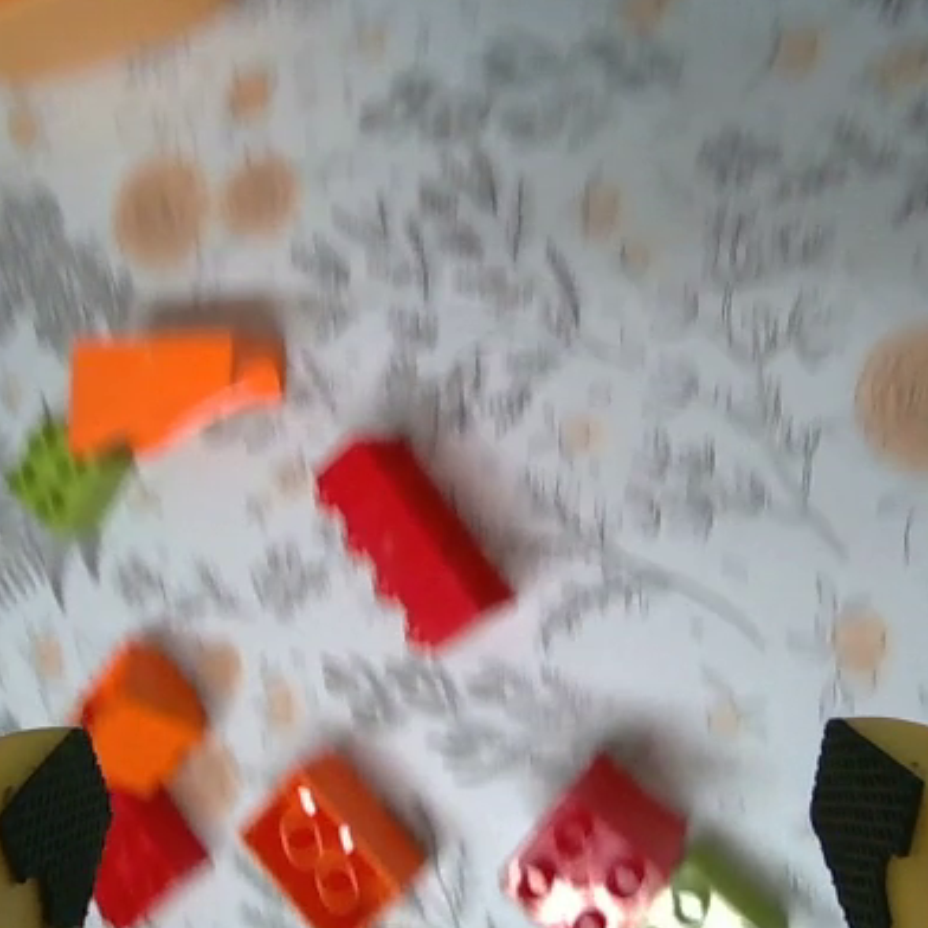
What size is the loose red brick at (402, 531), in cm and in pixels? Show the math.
True size ~ 6.1 cm
Endpoints: (343, 446), (468, 624)
Size in the image = sqrt((468 - 343)**2 + (624 - 446)**2) = 218 px
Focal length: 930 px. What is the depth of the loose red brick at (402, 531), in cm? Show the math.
Distance from the camera = focal length * true size / size in the image = 930 * 6.1 / 218 = 26.0 cm
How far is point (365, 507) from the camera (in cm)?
26.2
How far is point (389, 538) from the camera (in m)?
0.258
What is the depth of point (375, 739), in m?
0.289
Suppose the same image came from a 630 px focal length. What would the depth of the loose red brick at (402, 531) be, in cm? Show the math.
Distance from the camera = focal length * true size / size in the image = 630 * 6.1 / 218 = 17.6 cm
